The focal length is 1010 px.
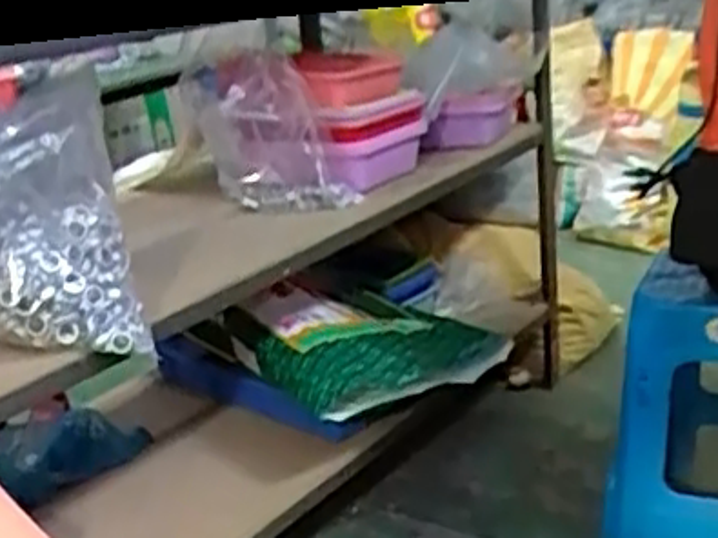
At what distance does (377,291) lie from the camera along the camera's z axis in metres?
1.88

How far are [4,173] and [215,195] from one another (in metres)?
0.59

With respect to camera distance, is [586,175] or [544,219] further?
[586,175]

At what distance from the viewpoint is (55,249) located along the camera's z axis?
3.644 feet

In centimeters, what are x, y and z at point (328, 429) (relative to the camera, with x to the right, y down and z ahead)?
(-4.9, 25.6, 160.5)

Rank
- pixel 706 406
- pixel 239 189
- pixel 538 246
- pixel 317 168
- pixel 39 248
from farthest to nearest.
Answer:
pixel 538 246, pixel 706 406, pixel 239 189, pixel 317 168, pixel 39 248

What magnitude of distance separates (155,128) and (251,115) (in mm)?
1541

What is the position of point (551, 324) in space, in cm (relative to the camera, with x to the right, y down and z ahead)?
(38.2, 11.0, 201.5)

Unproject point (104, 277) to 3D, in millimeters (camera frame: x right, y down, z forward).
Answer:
(-289, 9, 1138)

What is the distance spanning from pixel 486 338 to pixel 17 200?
0.81 meters

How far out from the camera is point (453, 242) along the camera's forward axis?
2.00m

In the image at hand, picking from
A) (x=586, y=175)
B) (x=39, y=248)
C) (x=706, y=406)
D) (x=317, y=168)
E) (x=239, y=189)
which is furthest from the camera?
(x=586, y=175)

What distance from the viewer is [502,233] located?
81.86 inches

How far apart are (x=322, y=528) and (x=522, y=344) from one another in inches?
22.11

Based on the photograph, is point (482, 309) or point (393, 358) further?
point (482, 309)

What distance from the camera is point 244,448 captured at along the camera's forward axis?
5.347 feet

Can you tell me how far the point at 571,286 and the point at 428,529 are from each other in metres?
0.66

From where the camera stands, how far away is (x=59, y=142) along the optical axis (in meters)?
1.10

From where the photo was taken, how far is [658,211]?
8.174 feet

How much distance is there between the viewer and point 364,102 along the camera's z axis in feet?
5.13

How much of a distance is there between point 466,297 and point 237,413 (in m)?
0.53

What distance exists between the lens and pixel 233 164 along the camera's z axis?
61.14 inches
